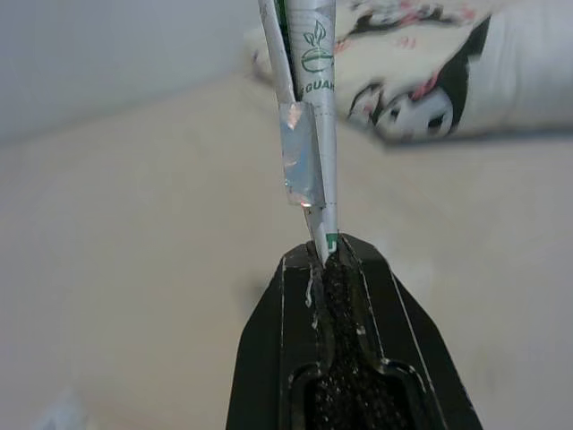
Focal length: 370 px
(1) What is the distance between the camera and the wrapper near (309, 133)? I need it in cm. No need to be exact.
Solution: The wrapper near (309, 133) sits about 10 cm away.
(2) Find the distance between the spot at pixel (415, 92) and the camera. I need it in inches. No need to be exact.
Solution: Roughly 14 in.
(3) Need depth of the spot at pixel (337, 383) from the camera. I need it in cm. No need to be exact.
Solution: About 6 cm from the camera.
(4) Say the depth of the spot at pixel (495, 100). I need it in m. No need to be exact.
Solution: 0.33 m from the camera.
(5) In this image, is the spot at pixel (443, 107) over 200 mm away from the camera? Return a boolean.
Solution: True
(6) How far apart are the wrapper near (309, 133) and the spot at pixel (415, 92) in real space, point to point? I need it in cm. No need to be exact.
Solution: ~30 cm
